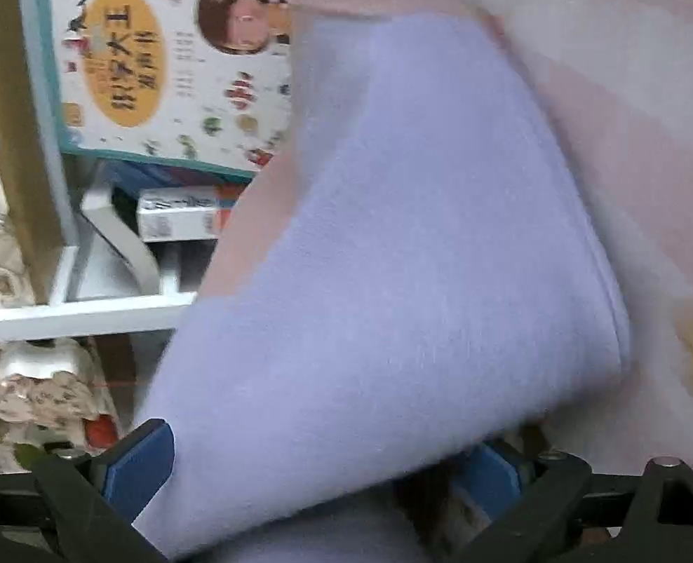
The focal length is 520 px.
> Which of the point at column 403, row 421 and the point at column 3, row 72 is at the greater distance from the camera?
The point at column 3, row 72
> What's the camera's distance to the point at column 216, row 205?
Around 22.0 inches
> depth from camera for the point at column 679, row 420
Around 4.2 inches
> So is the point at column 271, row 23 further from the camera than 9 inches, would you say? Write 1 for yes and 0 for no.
1
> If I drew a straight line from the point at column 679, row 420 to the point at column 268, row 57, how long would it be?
Around 16.2 inches
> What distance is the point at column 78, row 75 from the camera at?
Around 17.3 inches
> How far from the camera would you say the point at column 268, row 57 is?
Around 16.5 inches
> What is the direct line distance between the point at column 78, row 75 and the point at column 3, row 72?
Around 3.3 inches
